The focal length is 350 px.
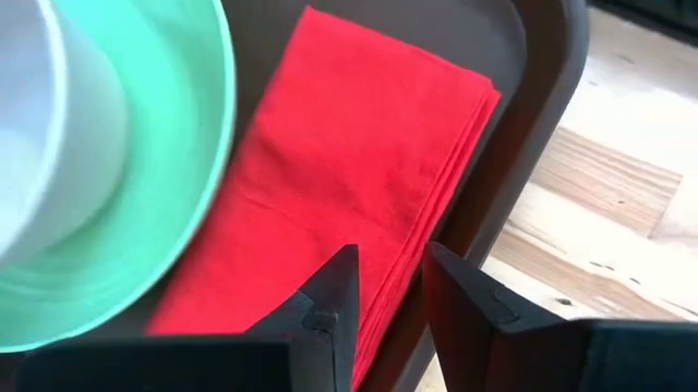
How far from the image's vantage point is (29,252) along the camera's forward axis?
0.16 m

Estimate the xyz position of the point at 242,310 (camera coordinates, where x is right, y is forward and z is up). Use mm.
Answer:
(-60, 189, -61)

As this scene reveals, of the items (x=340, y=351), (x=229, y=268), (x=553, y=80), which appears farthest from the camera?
(x=229, y=268)

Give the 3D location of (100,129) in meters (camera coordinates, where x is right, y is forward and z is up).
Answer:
(-0.124, 0.170, 0.033)

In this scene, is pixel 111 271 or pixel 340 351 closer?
pixel 340 351

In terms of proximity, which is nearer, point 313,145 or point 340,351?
point 340,351

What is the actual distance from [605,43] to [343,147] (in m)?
0.15

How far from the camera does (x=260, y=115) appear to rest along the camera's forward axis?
197 mm

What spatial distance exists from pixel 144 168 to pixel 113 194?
0.078 feet

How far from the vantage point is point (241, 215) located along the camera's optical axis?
0.642 ft

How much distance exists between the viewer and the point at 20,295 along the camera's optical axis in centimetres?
20.0

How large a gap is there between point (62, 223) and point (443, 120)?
0.19 metres

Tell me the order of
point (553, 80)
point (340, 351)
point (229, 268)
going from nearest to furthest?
point (340, 351), point (553, 80), point (229, 268)

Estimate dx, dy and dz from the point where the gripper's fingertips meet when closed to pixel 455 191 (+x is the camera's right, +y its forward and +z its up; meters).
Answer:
(0.041, 0.072, 0.021)

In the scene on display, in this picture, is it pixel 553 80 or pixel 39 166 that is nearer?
pixel 553 80

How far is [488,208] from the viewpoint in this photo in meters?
0.17

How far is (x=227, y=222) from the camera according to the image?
19.6 cm

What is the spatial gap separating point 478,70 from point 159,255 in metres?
0.20

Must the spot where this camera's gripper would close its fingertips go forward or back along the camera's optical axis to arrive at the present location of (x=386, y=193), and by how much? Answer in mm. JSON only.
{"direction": "forward", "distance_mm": 73}

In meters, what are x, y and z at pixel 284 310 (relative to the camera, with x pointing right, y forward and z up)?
(-0.013, 0.065, -0.021)

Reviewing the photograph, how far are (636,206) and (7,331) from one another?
325 mm

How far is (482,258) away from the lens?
6.48 inches

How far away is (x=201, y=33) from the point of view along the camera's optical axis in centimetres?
20.1

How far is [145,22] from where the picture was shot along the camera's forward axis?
0.21 metres

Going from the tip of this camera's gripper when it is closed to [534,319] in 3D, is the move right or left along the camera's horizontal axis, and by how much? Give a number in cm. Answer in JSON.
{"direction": "right", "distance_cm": 2.0}

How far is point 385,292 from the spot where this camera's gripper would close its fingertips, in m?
0.07

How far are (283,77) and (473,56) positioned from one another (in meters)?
0.10
